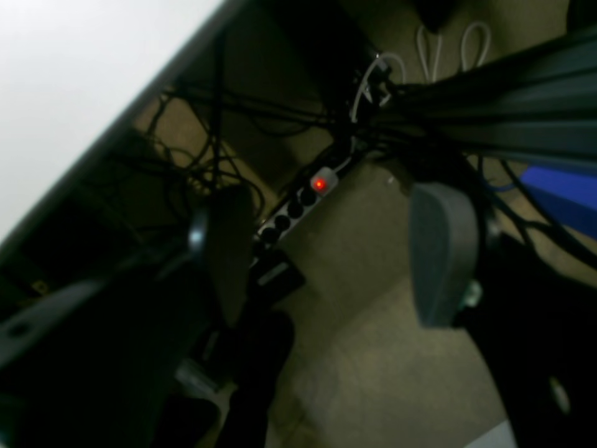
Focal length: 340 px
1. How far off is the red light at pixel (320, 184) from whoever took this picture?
About 29.6 inches from the camera.
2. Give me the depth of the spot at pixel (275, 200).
The camera is 33.8 inches from the spot at pixel (275, 200).
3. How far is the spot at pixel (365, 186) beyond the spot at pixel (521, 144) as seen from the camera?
by 24.1 inches
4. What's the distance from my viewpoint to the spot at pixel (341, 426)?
That's 40.8 inches.
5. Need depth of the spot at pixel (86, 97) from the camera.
Roughly 3.2 inches from the viewpoint.
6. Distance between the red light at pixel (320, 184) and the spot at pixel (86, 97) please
It comes to 26.7 inches.
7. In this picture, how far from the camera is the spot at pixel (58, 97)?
I'd say 3.3 inches.
